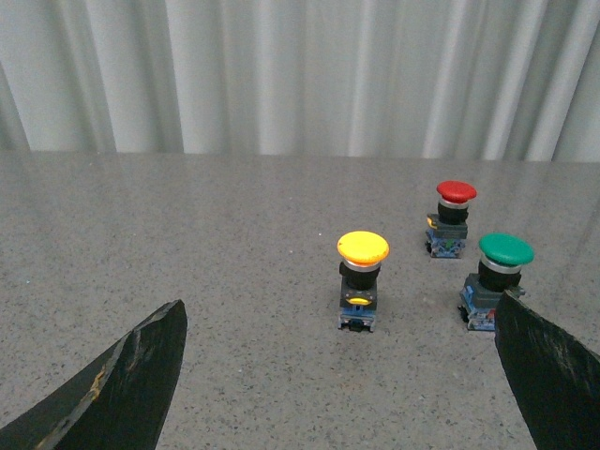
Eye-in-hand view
- the spot at x=181, y=150 depth (from camera) (centimeters): 73.2
- d(the spot at x=515, y=181, the spot at x=399, y=80) (centimeters): 25.9
- front-most of the spot at x=515, y=181, the spot at x=152, y=288: spot at x=152, y=288
- range to the spot at x=247, y=159 (centimeters): 69.7
- lens-to-spot at x=475, y=184 distance (centimeters): 59.5
